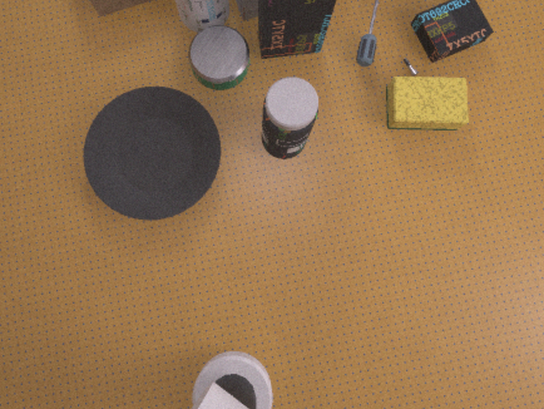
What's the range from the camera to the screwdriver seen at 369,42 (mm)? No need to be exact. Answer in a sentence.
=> It's about 603 mm away.
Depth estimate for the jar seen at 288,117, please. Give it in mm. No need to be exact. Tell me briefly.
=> Roughly 462 mm.
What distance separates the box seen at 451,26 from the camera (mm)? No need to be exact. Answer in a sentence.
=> The box seen at 451,26 sits about 606 mm away.
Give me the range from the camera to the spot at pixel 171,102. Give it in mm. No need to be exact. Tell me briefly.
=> Estimated at 588 mm.
